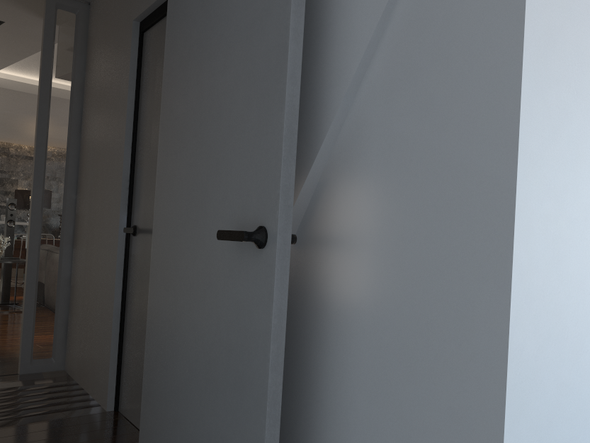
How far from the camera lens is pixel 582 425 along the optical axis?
1.26 m

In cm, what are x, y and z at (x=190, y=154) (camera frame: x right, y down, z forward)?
(-34, -22, 209)

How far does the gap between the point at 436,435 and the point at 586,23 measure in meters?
0.91

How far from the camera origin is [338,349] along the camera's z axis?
1.60 metres

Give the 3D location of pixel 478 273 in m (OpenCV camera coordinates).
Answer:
(0.36, 0.10, 1.21)

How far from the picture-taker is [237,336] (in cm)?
171

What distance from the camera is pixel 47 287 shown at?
168 inches

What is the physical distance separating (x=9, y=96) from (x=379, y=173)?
24.4ft

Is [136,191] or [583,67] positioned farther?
[136,191]

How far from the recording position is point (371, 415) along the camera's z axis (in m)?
1.47

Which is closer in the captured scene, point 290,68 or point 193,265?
point 290,68

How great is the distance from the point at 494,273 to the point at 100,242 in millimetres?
2963

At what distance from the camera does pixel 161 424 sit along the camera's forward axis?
2.15 m

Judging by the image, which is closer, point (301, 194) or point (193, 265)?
point (301, 194)

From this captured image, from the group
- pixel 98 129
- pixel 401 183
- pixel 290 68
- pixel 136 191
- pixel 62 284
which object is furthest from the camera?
pixel 62 284

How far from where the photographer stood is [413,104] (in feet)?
4.63

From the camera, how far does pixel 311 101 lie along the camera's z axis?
5.63 ft

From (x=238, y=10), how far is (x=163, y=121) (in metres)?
0.63

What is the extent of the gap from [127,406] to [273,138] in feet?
7.15

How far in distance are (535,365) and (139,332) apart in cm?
238

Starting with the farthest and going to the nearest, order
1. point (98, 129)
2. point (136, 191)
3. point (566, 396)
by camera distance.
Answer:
point (98, 129) > point (136, 191) > point (566, 396)

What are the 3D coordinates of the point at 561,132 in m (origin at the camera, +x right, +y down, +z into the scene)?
(0.53, -0.18, 1.21)

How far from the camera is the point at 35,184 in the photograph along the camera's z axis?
4198mm
